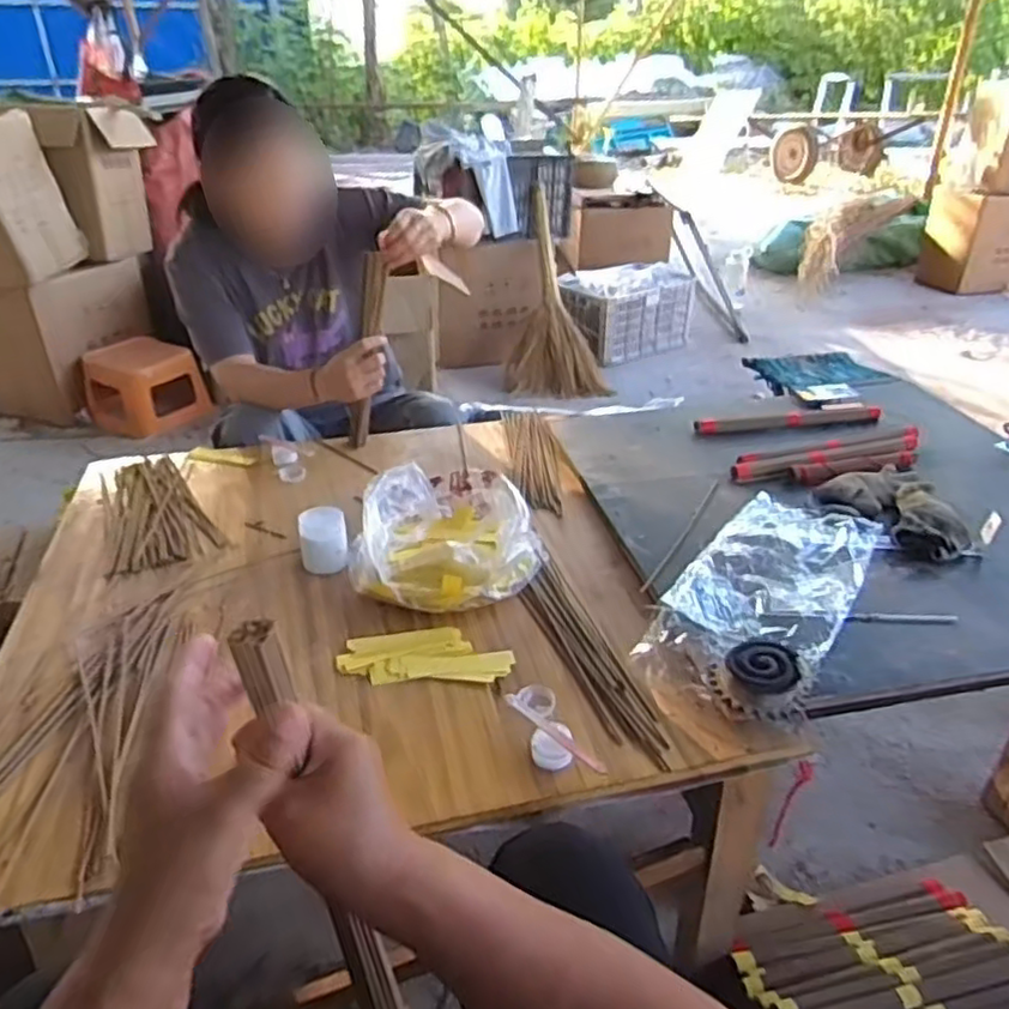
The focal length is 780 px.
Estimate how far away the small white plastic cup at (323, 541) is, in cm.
94.2
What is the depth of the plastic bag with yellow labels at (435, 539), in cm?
93.7
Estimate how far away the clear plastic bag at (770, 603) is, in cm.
86.2
